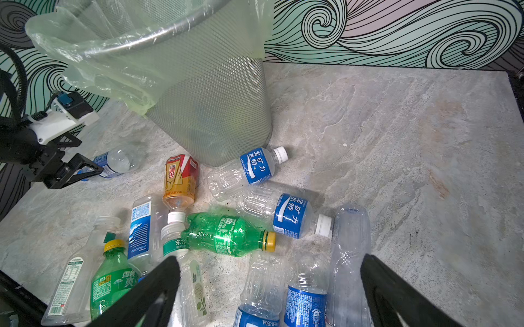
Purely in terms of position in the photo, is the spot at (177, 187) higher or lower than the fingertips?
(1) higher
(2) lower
1

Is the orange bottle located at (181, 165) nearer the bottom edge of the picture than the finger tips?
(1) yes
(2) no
2

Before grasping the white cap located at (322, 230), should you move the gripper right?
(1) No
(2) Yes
2

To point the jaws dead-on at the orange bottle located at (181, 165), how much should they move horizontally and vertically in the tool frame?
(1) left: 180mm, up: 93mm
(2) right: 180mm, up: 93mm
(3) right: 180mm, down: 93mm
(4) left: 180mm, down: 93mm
4

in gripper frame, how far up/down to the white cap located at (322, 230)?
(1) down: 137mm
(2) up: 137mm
1

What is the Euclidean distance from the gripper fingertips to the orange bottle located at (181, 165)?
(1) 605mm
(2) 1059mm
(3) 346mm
3

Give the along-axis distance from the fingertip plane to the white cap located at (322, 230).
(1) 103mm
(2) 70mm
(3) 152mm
3

